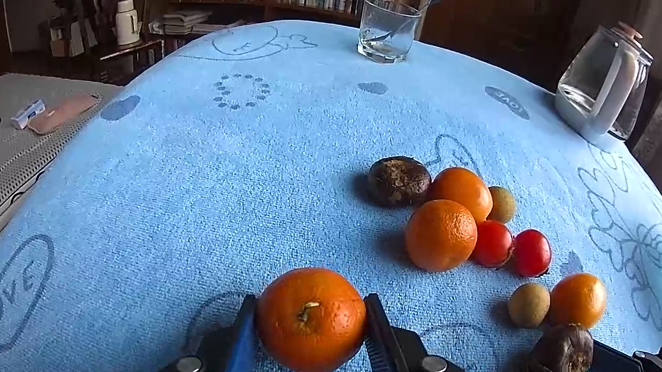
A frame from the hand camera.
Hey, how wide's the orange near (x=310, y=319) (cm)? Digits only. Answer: 3.6
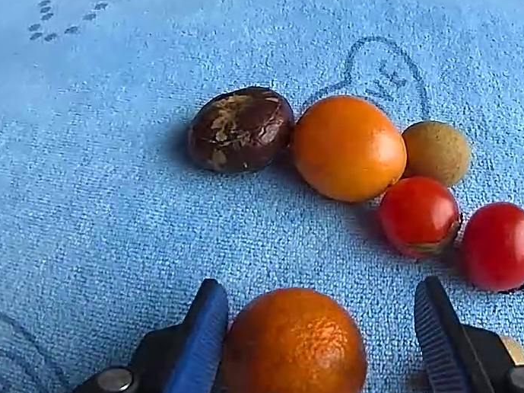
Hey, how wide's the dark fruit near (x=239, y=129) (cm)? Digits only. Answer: 3.8
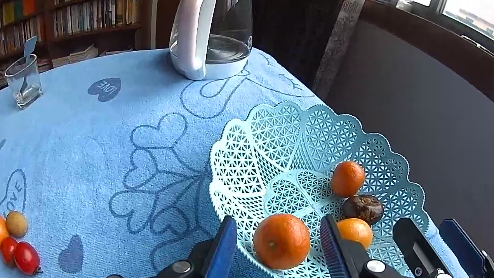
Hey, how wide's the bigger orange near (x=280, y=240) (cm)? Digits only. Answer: 3.5
